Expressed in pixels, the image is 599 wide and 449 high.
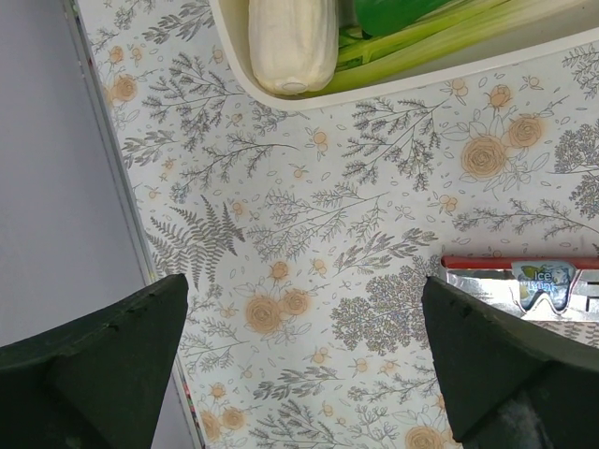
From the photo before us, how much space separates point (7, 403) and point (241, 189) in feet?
1.265

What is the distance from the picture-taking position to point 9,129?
15.91 inches

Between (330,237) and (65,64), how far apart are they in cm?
37.6

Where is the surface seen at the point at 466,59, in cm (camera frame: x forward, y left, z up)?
(34.8, -14.6, 14.4)

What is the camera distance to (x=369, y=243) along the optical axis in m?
0.411

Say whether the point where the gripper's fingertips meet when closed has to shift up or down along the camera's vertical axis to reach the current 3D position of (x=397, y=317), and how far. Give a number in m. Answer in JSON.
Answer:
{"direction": "down", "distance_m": 0.076}

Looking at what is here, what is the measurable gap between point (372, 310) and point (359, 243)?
0.234 ft

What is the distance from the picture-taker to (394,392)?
0.425m

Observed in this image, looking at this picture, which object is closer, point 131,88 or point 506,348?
point 506,348

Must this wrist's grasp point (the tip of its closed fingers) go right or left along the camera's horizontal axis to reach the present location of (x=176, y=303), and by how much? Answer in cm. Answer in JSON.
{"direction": "left", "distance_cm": 4.2}

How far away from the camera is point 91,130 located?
19.39 inches

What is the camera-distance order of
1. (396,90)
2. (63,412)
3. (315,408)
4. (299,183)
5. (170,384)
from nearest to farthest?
(63,412) → (396,90) → (299,183) → (315,408) → (170,384)

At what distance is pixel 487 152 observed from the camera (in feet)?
1.215

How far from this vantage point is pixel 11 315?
1.227 ft

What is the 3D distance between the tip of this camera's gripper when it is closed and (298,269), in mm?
288

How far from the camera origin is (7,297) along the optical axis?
0.373 metres

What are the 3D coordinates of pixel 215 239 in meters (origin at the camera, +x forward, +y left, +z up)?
(0.457, 0.094, -0.018)

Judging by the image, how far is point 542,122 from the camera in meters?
0.355

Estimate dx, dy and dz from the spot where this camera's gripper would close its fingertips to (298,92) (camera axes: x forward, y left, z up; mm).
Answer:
(193, 2, 132)

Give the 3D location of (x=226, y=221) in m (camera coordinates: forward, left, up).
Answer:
(0.450, 0.081, 0.004)

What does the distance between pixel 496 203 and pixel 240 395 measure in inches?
13.96

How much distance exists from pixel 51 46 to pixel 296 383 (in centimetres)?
47.9

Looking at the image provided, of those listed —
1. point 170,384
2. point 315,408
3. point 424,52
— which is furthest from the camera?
point 170,384

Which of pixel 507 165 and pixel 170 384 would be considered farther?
pixel 170 384

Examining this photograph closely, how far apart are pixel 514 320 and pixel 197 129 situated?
40.5cm

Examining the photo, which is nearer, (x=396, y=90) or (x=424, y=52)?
(x=396, y=90)

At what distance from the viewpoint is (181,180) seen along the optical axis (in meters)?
0.458
